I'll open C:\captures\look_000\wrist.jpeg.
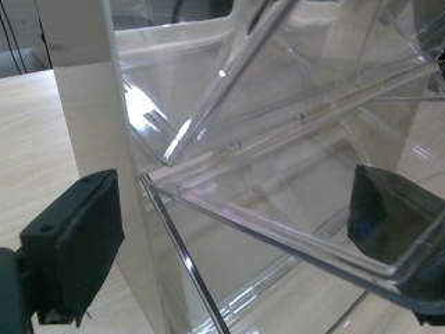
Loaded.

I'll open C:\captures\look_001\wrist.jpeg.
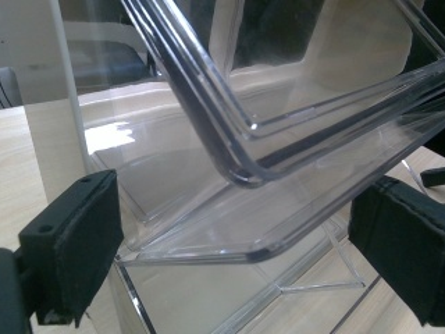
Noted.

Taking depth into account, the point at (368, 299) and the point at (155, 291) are 188 mm apart.
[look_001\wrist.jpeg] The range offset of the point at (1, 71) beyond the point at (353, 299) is 1027 mm.
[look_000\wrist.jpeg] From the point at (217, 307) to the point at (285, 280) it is 56 mm.
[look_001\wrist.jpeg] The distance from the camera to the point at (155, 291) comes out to 238 mm.
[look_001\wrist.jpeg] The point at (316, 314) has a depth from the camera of 253 mm.
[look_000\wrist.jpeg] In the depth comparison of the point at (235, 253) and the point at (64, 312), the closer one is the point at (64, 312).
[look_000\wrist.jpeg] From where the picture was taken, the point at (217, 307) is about 201 mm away.
